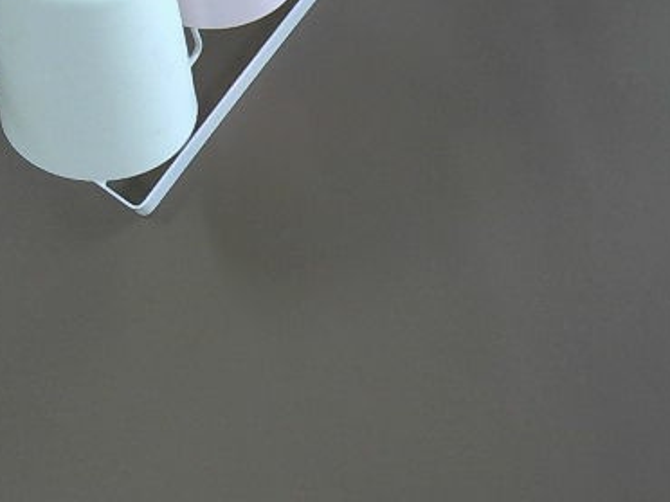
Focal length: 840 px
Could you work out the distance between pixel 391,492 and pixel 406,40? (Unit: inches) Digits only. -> 8.8
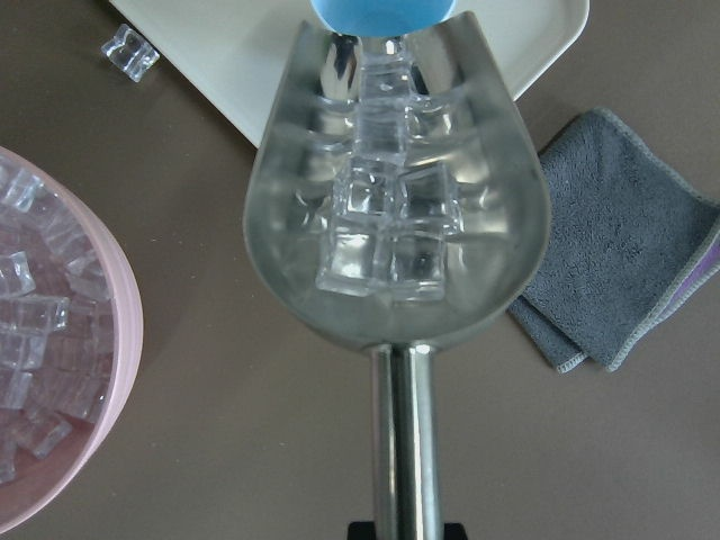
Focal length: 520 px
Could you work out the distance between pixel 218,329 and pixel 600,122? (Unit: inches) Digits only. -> 10.8
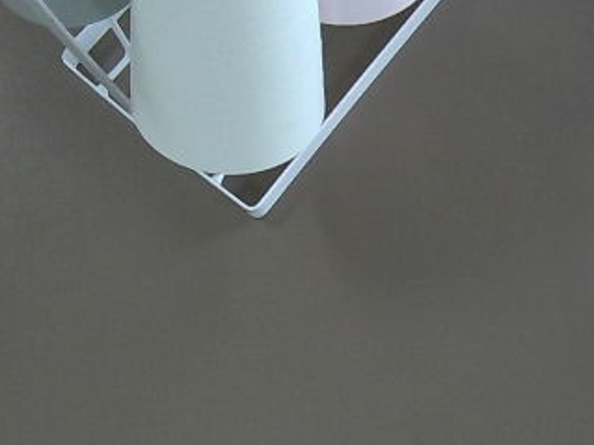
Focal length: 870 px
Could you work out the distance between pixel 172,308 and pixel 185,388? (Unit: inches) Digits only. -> 1.6
